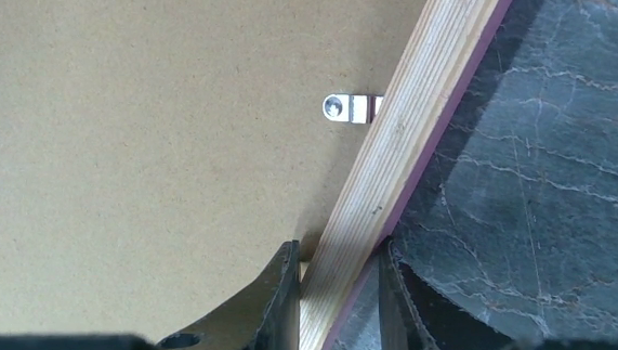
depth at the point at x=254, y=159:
15.9 cm
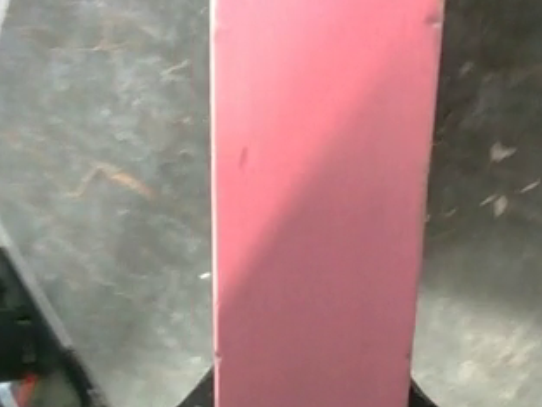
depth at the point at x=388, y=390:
8.2 cm
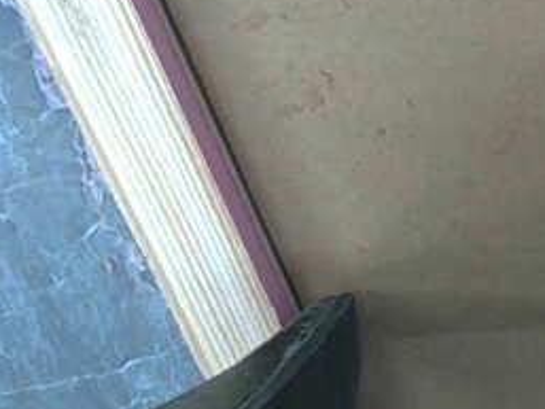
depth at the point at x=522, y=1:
13.6 cm
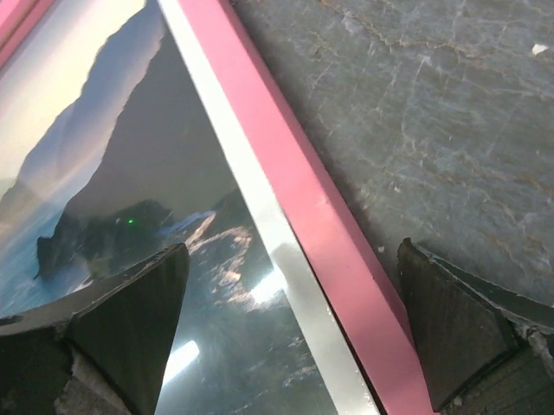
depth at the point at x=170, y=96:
22.2 cm
